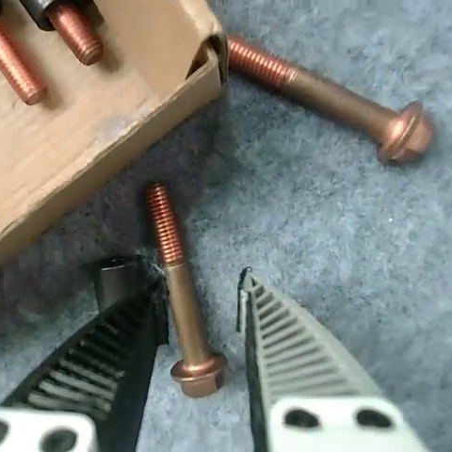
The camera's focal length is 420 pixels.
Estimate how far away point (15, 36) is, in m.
0.147
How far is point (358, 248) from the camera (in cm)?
14.8
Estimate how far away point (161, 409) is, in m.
0.166
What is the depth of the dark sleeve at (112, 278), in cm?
15.0
